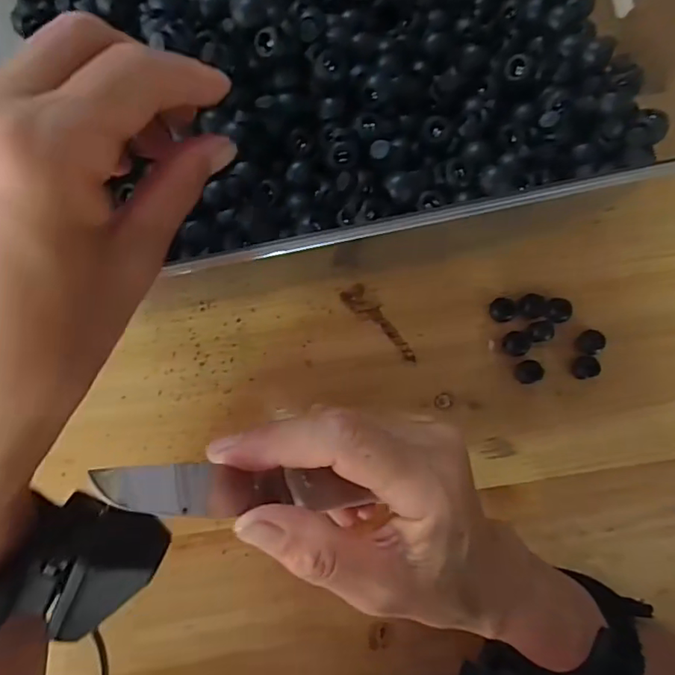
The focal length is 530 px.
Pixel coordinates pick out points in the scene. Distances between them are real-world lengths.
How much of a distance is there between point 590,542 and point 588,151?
0.232 meters

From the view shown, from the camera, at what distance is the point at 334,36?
0.242 m

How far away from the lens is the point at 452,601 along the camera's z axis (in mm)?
203

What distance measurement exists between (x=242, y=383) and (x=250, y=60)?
0.186 m

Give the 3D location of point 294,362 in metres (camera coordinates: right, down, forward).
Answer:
(-0.028, 0.016, 0.343)

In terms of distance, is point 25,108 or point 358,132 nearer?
point 25,108

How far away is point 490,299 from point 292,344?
0.429ft

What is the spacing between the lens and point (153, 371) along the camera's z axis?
1.120 feet

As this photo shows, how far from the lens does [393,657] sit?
319 mm

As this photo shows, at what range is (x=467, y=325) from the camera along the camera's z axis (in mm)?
342

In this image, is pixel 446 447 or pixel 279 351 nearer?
pixel 446 447

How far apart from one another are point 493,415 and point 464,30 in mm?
218

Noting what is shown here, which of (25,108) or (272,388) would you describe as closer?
(25,108)

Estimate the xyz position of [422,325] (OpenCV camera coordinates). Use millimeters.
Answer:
(55, -8, 344)

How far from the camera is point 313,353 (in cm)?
34.3

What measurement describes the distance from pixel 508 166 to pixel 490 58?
0.241 ft

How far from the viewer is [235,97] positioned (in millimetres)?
242

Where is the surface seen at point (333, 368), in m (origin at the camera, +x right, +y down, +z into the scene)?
(-0.003, 0.020, 0.342)

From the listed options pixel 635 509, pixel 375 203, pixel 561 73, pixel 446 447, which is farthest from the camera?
pixel 635 509

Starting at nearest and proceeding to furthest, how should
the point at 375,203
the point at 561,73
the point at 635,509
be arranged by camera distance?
the point at 375,203, the point at 561,73, the point at 635,509

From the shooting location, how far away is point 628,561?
32.5 cm

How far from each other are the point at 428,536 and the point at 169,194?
0.482 feet

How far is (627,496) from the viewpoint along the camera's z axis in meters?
0.331
